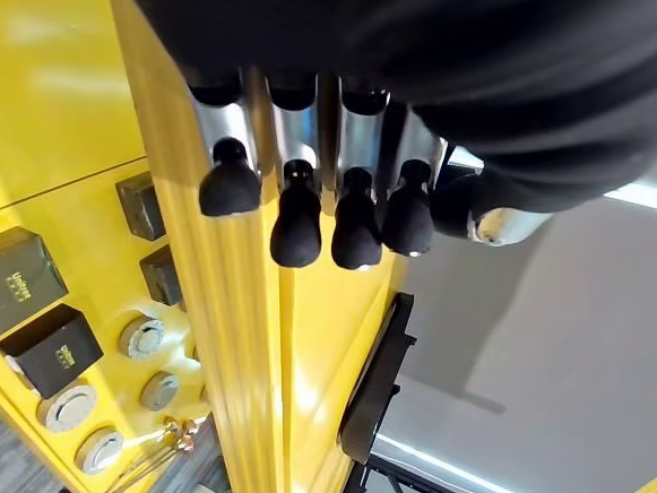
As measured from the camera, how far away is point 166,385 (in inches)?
30.76

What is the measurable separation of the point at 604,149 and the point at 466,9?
0.033m

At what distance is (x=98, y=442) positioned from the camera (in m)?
0.691

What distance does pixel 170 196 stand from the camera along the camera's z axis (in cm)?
16.4

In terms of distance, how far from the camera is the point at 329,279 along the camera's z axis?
236 mm

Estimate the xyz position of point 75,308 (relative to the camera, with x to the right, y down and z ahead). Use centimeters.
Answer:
(-40.4, 9.9, 57.8)

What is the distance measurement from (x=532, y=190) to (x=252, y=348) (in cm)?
16.7

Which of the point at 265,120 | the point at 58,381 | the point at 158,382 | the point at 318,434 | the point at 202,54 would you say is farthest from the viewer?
the point at 158,382

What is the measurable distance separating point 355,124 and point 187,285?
14.2 cm

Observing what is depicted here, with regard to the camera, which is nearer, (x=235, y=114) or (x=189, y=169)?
(x=235, y=114)

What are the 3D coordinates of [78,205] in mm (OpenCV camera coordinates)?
(-374, -61, 547)

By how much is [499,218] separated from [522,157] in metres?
0.032

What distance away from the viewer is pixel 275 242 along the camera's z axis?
110 millimetres

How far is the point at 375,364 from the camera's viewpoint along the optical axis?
495 mm

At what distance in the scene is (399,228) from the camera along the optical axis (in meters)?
0.103

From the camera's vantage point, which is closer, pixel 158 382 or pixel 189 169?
pixel 189 169

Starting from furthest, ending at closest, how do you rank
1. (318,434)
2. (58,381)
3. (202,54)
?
(58,381), (318,434), (202,54)

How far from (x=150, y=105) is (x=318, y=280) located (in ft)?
0.402

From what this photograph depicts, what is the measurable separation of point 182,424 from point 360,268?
97.7cm

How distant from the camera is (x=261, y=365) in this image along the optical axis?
0.206m

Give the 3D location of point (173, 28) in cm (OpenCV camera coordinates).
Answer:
(-3.1, -4.3, 7.3)

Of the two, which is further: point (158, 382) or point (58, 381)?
point (158, 382)

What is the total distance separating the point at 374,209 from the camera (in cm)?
11.6
